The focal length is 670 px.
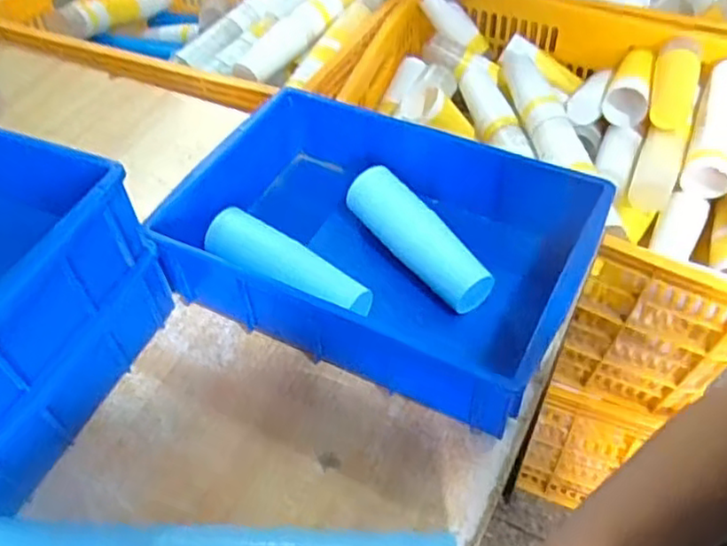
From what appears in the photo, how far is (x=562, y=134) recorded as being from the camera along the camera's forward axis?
0.955 m

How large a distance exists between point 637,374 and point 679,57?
47.7 cm

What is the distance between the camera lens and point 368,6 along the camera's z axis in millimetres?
1060

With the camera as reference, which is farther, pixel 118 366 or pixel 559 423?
pixel 559 423

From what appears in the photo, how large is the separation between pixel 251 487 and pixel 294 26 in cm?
72.4

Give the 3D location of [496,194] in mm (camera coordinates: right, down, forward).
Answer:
(149, -88, 752)

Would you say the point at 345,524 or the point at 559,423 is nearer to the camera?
the point at 345,524

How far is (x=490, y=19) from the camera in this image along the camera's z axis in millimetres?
1129

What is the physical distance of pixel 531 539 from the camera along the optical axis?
130.9 centimetres

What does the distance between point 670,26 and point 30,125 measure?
3.148ft

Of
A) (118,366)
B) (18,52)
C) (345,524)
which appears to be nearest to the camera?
(345,524)

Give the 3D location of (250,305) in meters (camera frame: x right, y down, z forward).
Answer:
(-0.111, 0.032, 0.662)

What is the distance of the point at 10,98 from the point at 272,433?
2.265ft

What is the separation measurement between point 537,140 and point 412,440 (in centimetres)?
53.8

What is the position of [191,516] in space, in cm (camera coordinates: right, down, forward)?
(-15.0, 21.3, 59.0)

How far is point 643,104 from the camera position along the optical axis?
3.235 ft

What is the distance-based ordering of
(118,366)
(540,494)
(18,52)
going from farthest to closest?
1. (540,494)
2. (18,52)
3. (118,366)

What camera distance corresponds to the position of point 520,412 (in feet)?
2.080

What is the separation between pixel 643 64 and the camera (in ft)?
3.532

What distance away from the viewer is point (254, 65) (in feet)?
3.649

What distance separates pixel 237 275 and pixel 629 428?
0.747 m

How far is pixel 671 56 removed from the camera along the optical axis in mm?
1005

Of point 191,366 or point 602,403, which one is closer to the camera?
point 191,366
